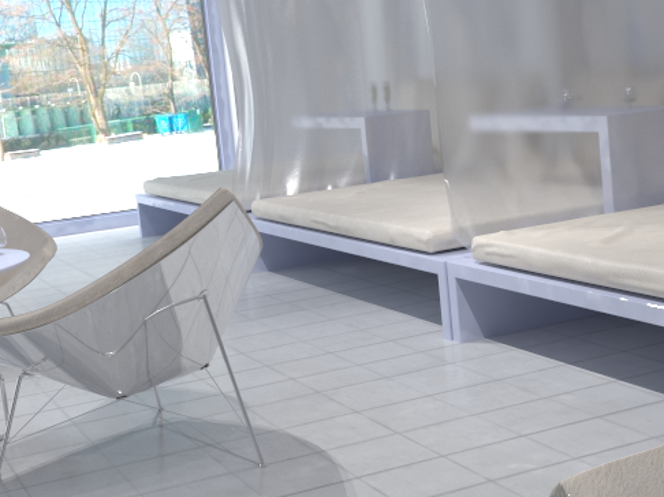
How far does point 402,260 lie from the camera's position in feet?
15.6

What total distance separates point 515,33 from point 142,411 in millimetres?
1925

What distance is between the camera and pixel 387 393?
12.7ft

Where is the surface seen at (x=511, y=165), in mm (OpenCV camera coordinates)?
(672, -309, 4518)

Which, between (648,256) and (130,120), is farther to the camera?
(130,120)

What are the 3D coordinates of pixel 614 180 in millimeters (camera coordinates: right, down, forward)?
(1098, -263, 4694)

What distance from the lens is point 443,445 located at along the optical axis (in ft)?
10.8

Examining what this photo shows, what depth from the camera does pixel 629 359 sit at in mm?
3971

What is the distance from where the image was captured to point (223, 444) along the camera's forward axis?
351 cm

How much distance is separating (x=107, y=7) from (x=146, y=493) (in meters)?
8.09

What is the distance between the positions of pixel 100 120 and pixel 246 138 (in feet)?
14.9

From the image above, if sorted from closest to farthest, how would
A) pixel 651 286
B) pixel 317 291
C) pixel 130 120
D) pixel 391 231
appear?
pixel 651 286
pixel 391 231
pixel 317 291
pixel 130 120

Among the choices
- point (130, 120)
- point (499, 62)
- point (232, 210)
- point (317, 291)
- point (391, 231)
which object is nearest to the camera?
point (232, 210)

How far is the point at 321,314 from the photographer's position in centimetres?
520

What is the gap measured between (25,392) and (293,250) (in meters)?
2.39

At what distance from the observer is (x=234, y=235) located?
129 inches

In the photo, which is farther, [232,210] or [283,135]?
[283,135]

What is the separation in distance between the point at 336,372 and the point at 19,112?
6.95 metres

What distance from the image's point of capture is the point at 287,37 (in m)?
6.45

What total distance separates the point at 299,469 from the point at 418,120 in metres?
3.87

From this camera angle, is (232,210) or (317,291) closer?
(232,210)

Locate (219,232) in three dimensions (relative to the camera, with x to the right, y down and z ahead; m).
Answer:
(-0.30, -0.04, 3.20)

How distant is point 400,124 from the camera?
6.82m
